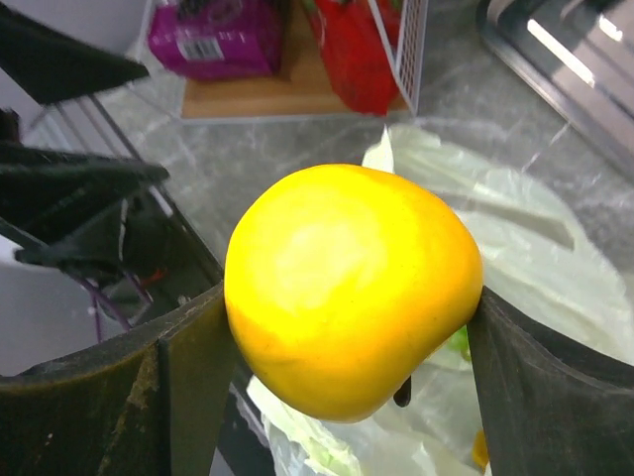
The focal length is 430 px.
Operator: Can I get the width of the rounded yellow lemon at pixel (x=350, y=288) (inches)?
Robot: Approximately 2.6 in
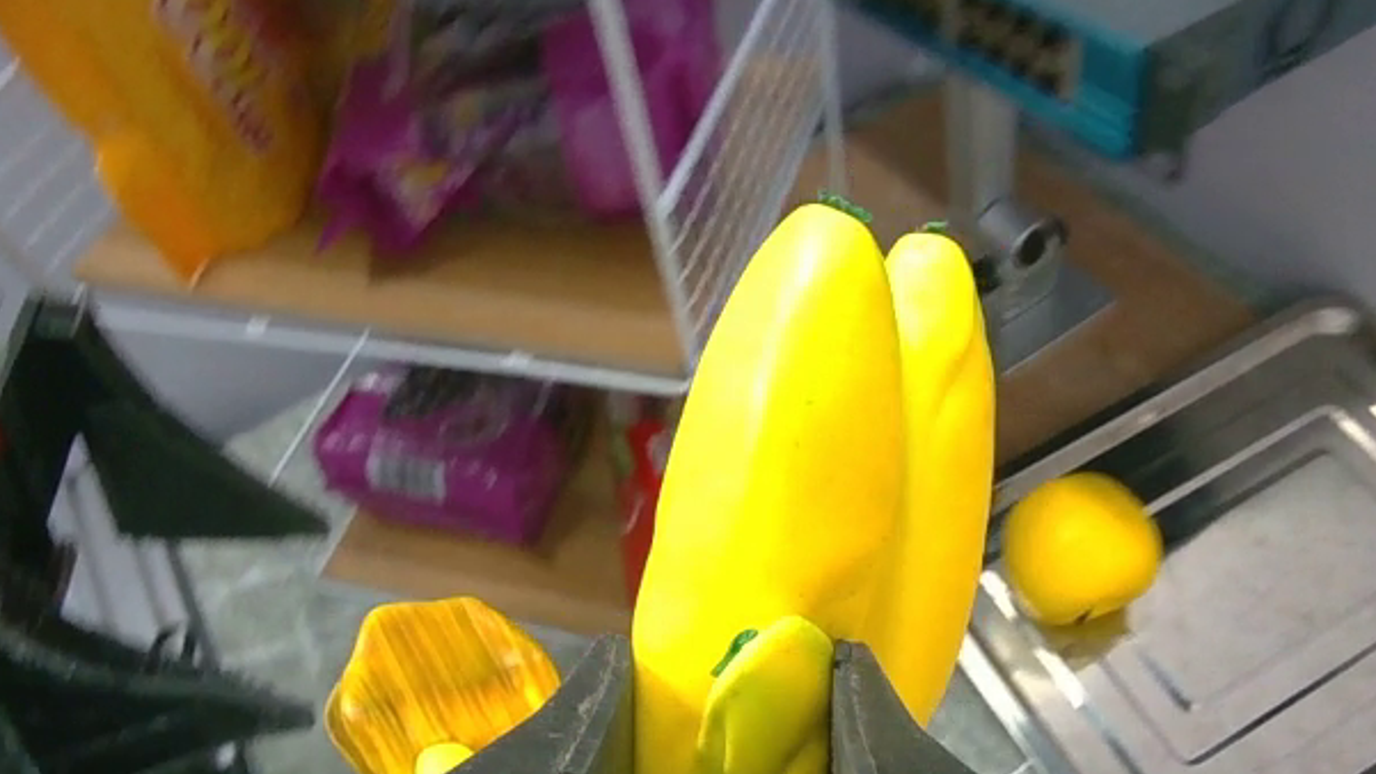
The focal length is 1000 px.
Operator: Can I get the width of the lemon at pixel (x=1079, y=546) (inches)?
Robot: Approximately 3.1 in
